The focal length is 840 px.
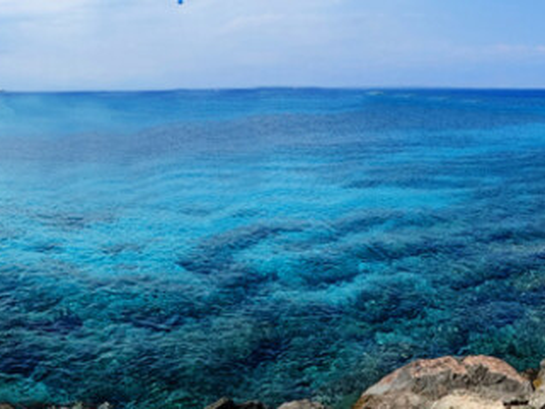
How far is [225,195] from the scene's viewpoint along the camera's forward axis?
3396cm

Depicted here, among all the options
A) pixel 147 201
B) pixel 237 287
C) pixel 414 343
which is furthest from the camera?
pixel 147 201

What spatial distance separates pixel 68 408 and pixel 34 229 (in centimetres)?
1438

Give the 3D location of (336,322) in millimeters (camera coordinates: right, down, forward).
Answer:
(1119, 2257, 16728)

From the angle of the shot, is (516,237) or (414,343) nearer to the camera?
(414,343)

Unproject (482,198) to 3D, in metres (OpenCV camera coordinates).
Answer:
(7.52, -0.22, 34.21)

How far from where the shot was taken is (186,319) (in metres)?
16.4

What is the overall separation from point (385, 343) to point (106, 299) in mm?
5660

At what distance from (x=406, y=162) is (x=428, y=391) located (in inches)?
1458

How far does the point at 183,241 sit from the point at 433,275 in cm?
684

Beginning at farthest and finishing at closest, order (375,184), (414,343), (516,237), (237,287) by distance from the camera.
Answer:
(375,184), (516,237), (237,287), (414,343)

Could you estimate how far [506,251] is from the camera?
2378 centimetres

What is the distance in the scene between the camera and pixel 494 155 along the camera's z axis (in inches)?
2116

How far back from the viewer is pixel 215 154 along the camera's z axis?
53.8m

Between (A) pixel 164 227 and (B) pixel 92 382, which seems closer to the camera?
(B) pixel 92 382

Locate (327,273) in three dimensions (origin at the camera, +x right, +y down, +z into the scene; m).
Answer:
(1.19, 1.63, 20.69)

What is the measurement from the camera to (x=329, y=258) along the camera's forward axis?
22.4m

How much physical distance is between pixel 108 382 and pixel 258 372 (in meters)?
2.49

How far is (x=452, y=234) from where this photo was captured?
86.4 feet

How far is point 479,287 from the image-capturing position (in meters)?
19.9

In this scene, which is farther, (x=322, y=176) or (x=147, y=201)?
(x=322, y=176)

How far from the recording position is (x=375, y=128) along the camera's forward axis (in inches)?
3225

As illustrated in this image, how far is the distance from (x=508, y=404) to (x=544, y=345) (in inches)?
173
